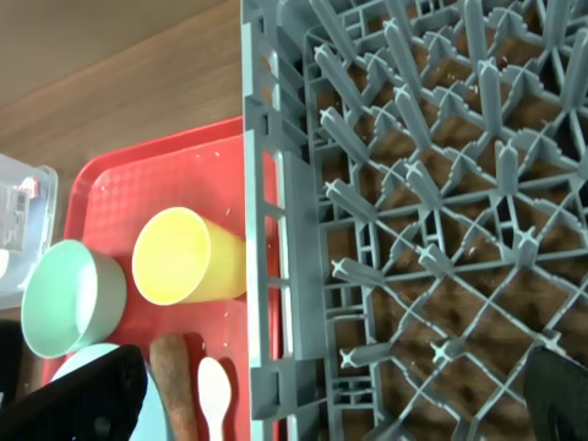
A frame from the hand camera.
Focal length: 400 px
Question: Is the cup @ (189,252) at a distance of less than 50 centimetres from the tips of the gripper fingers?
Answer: Yes.

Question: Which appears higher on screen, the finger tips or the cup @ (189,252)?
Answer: The cup @ (189,252).

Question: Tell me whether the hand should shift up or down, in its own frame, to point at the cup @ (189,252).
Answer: Down.

